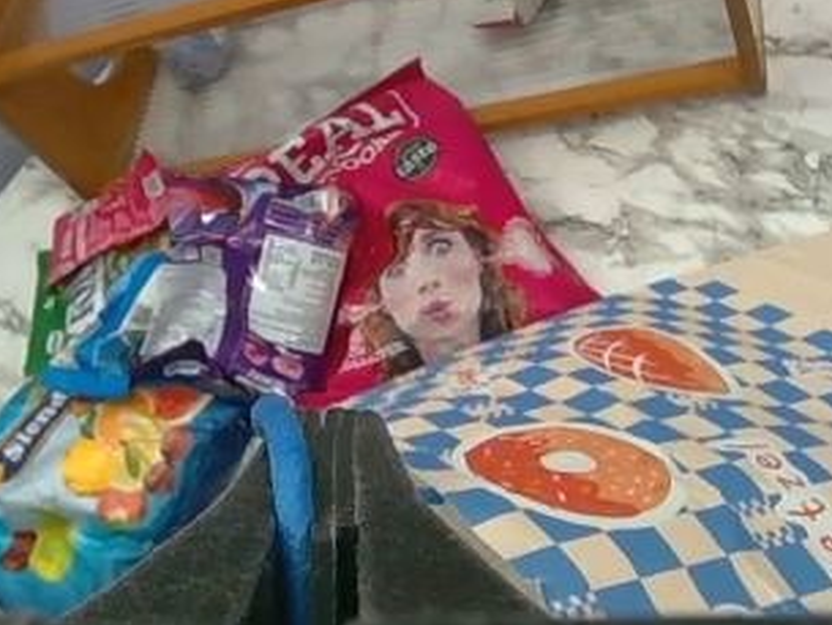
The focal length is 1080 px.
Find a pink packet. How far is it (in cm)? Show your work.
Position in the image: (126, 216)
Opposite edges: (49, 271), (162, 181)
Size in pixels = sqrt((162 - 49)^2 + (271 - 181)^2) = 144 px
Physical size ≈ 10.2 cm
Depth = focal length * physical size / size in pixels = 1080 * 10.2 / 144 = 76.5 cm
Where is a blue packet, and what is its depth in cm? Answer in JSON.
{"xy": [77, 484], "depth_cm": 62.1}
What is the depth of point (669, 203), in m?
0.620
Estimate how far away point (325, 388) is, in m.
0.607
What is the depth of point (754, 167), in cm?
60.9
